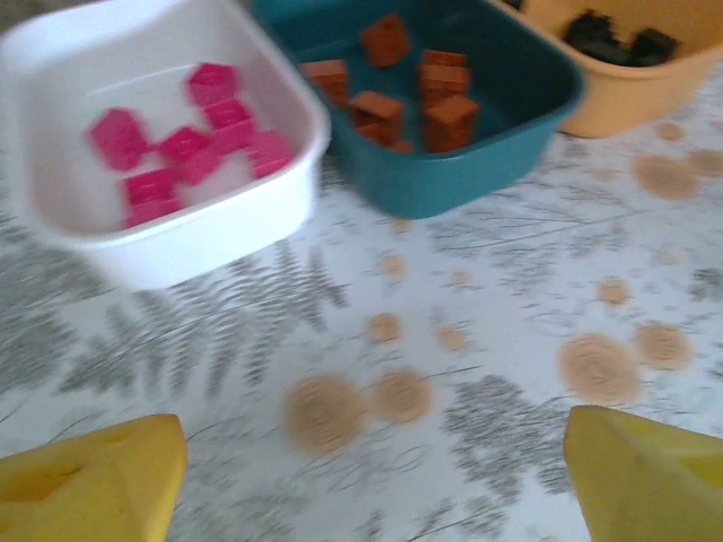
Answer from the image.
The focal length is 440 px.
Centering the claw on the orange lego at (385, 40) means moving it 14 mm to the right and 87 mm up.
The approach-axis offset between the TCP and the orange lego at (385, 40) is 352 mm.
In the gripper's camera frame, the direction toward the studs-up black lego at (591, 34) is up.
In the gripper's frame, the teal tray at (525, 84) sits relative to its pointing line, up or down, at 56 mm up.
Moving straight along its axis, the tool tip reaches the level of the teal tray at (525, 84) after 274 mm.
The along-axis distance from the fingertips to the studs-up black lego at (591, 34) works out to 373 mm.
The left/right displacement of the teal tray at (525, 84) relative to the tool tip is 113 mm to the right.
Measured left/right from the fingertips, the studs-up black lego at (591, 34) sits 198 mm to the right.
